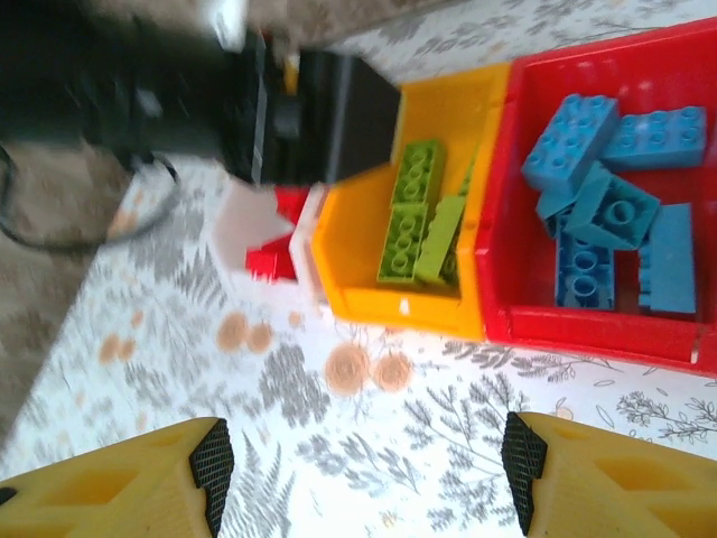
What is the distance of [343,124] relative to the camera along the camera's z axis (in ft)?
0.627

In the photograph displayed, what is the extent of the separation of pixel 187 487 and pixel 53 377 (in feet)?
2.144

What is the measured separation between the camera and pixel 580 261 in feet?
0.877

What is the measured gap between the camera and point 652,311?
0.231 metres

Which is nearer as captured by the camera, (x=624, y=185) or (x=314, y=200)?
(x=624, y=185)

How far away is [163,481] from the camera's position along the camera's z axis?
6.4cm

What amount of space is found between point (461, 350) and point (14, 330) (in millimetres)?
665

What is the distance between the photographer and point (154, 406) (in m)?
0.454

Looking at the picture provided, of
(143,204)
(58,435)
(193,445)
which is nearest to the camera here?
(193,445)

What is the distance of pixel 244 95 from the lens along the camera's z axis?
0.180m

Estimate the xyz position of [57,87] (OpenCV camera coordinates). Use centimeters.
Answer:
(-10.4, -6.2, 14.8)

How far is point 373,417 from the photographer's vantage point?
322 mm

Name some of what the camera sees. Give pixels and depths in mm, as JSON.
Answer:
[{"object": "white bin", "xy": [305, 230], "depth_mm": 325}, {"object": "red bin", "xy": [583, 325], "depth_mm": 234}, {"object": "yellow-orange bin", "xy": [392, 304], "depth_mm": 304}]

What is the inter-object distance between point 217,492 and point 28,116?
145 mm

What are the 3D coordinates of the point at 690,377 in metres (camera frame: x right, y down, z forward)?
(0.179, 0.059, 0.236)

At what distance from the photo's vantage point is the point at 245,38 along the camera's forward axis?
17.7 cm

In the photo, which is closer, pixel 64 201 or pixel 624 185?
pixel 624 185

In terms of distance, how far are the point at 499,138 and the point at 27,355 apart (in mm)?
729
